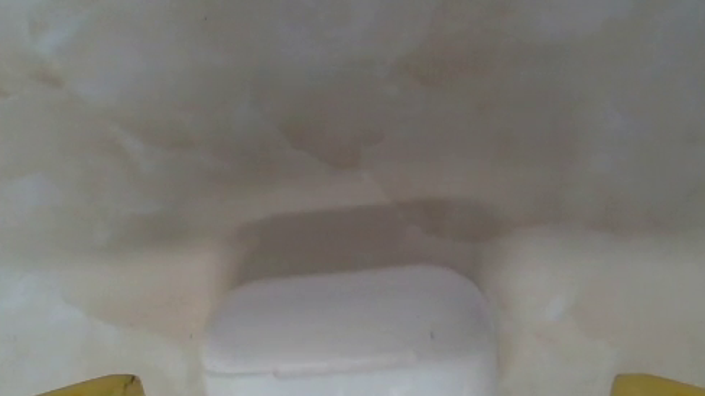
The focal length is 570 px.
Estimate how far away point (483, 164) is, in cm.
12.4
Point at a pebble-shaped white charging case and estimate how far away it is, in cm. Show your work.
Location: (353, 367)
Edge pixels: (205, 392), (497, 364)
Apparent size = √((497 - 205)² + (392 - 364)²) = 293 px
Real size ≈ 5.9 cm
Distance from the camera = focal length · real size / apparent size = 570 · 5.9 / 293 = 11.5 cm
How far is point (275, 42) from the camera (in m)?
0.121
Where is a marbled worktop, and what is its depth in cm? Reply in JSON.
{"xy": [374, 9], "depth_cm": 12.1}
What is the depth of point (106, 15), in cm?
12.1
